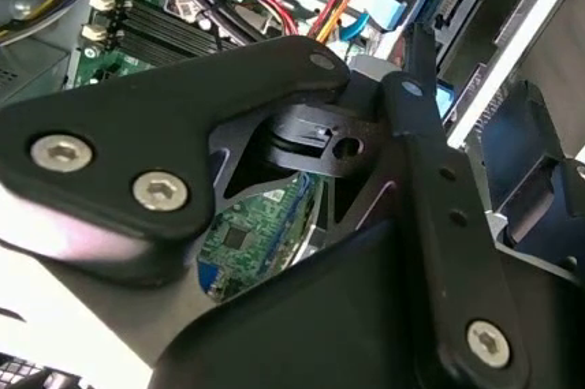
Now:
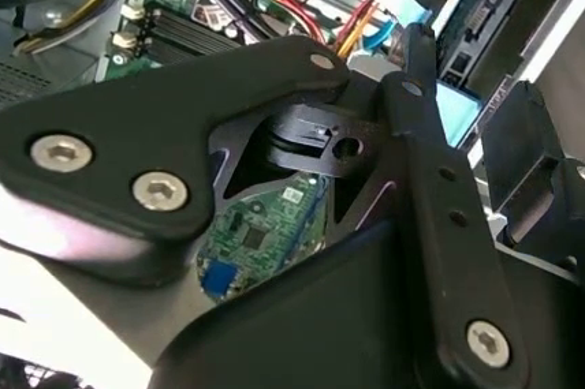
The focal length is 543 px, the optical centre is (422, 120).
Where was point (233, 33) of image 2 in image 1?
[206, 25]
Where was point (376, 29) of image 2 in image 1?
[353, 19]
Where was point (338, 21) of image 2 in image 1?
[316, 12]
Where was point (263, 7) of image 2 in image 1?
out of view
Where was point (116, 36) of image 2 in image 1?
[86, 28]
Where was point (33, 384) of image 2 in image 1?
out of view
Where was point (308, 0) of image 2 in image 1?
out of view
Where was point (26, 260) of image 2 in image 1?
on the gripper
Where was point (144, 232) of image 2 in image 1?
on the gripper
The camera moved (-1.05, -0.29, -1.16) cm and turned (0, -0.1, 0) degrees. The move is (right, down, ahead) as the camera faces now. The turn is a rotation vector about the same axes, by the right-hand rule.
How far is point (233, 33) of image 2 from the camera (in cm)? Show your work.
Match in image 1: (206, 25)
Lens distortion: small
Without the rotation = (206, 25) rotated by (0, 0.1, 0) degrees = (207, 25)
Parallax in x = 207 − 233 = -26 px
Pixels from centre = 207 − 422 = -215 px
Depth = (focal length × move right − pixels from centre × move ahead) / parallax = (543 × (-1.05) − (-215) × (-1.16)) / (-26) = (-570.15 − 249.4) / (-26) = -819.55 / (-26) = 31.5 cm
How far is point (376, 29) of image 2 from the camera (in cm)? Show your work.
Match in image 1: (353, 19)
Lens distortion: small
Without the rotation = (353, 19) rotated by (0, 0.1, 0) degrees = (354, 19)
Parallax in x = 354 − 376 = -22 px
Pixels from centre = 354 − 422 = -68 px
Depth = (focal length × move right − pixels from centre × move ahead) / parallax = (543 × (-1.05) − (-68) × (-1.16)) / (-22) = (-570.15 − 78.88) / (-22) = -649.03 / (-22) = 29.5 cm
